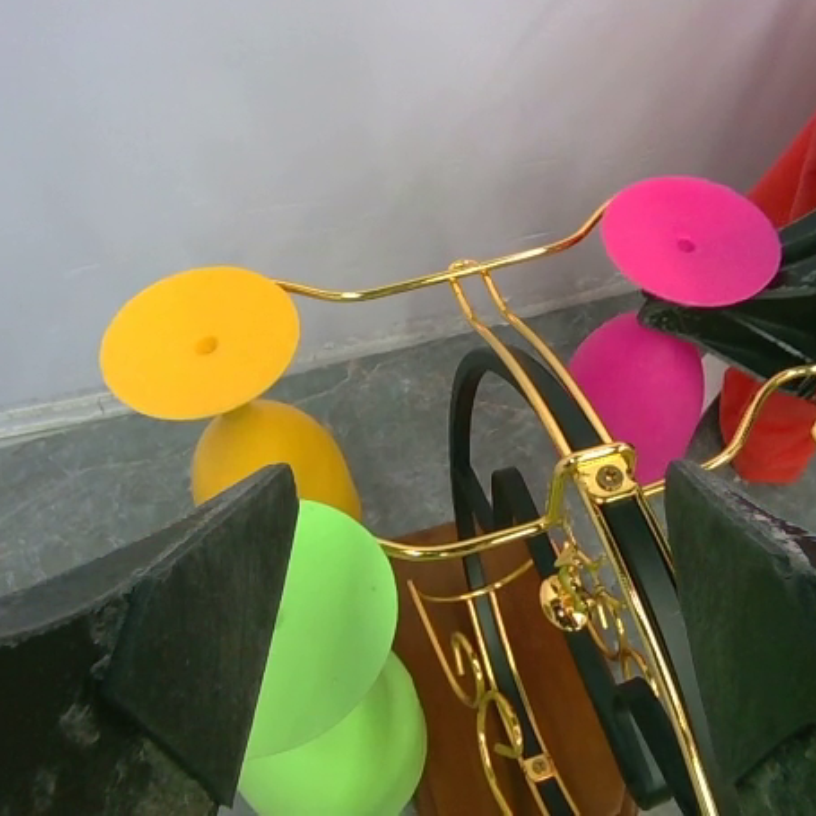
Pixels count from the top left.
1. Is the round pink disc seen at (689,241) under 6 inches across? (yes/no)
yes
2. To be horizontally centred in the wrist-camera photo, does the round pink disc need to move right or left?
left
